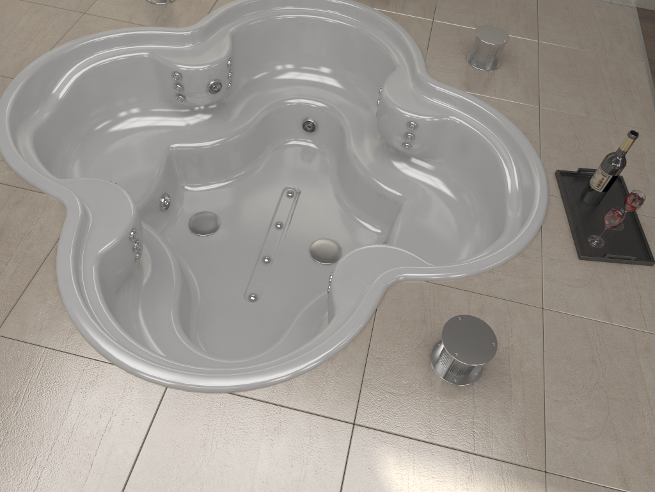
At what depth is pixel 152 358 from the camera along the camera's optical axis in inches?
62.5

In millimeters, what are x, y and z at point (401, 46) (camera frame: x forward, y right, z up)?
(2575, 335, 905)

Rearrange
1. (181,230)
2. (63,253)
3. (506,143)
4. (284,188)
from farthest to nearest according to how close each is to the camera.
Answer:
1. (284,188)
2. (181,230)
3. (506,143)
4. (63,253)

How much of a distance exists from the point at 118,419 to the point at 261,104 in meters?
1.81

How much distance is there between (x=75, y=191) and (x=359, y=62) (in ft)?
4.99

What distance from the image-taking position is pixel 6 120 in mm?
2017

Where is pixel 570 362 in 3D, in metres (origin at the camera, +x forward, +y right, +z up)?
(1.64, 0.70, -0.34)

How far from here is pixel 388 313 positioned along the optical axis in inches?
66.4

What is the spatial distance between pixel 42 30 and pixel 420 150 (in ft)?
5.50

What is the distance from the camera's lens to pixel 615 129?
2.31 m

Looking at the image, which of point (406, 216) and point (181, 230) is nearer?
point (406, 216)

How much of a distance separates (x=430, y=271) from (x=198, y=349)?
0.86 m

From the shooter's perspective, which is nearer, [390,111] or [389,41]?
[390,111]

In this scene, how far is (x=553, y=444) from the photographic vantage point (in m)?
1.49

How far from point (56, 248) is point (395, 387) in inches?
43.0

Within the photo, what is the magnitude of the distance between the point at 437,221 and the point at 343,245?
455 mm

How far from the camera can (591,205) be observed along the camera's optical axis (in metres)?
2.02

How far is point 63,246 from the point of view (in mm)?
1710

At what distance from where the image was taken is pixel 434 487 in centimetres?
139

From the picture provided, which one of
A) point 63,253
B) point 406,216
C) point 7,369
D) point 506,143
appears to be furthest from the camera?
point 406,216

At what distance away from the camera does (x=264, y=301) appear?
7.94ft

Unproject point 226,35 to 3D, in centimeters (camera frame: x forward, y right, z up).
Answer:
(256, -45, 95)

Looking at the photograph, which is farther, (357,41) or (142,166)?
(357,41)
